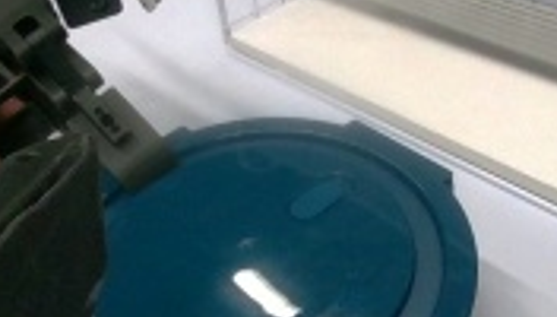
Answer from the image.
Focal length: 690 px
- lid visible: yes
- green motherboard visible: no
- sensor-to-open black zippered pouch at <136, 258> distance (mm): no open black zippered pouch in this image
